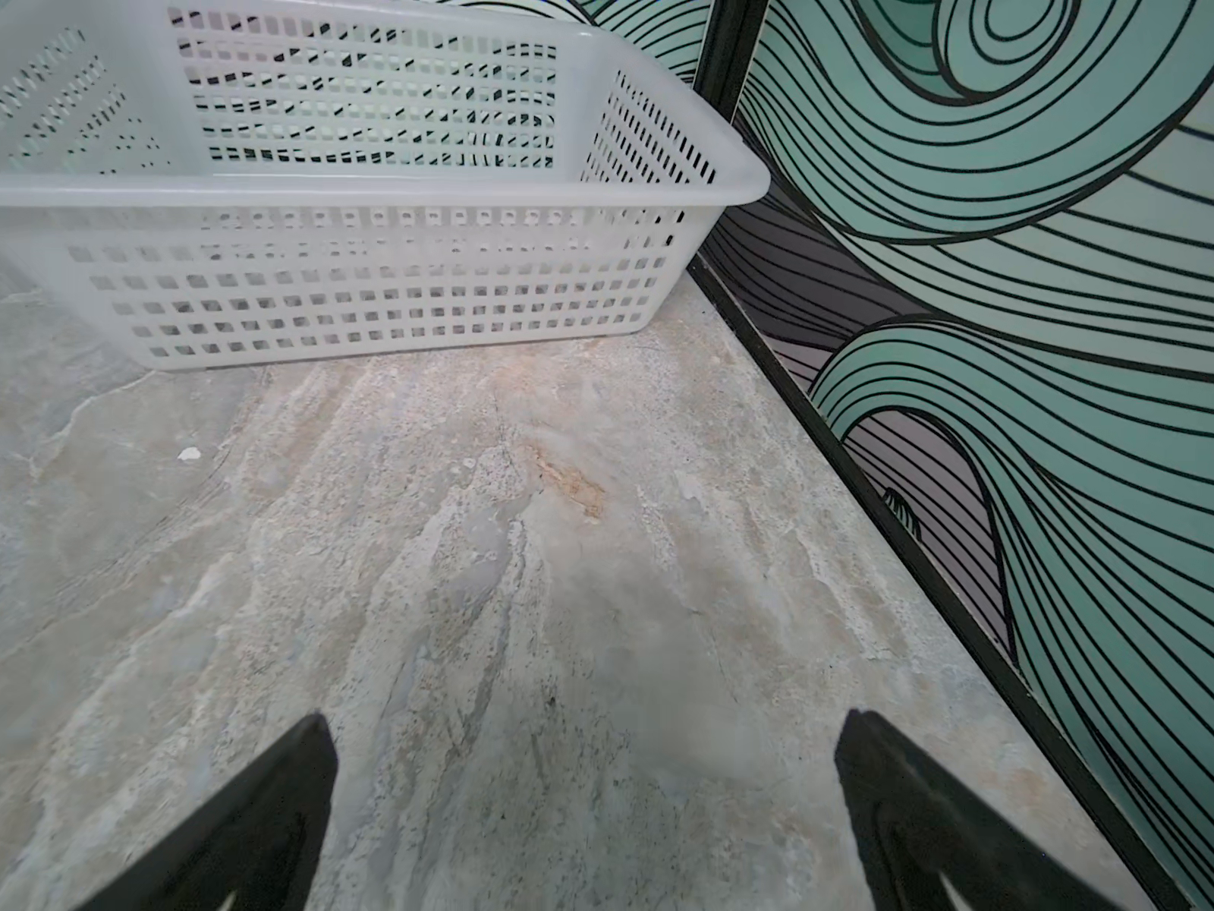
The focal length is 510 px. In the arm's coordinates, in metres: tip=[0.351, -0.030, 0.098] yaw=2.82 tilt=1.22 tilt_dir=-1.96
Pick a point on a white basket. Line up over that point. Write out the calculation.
White basket: at (350, 275)
Spot straight below the gripper: (529, 829)
Offset right in the picture: about -0.095 m
Offset up in the picture: about 0.179 m
Picture right, in the arm's axes = (cos(yaw), sin(yaw)) = (cos(2.82), sin(2.82)) = (-0.949, 0.316)
Picture up, in the arm's axes = (-sin(yaw), cos(yaw)) = (-0.316, -0.949)
Move = offset right * picture right + offset up * picture up = -0.095 * (-0.949, 0.316) + 0.179 * (-0.316, -0.949) = (0.034, -0.200) m
New position = tip + move = (0.351, -0.030) + (0.034, -0.200) = (0.385, -0.230) m
Distance to move = sqrt(0.034^2 + (-0.200)^2) = 0.203 m
Lined up already (within 0.02 m)? 0.203 >= 0.02, so no
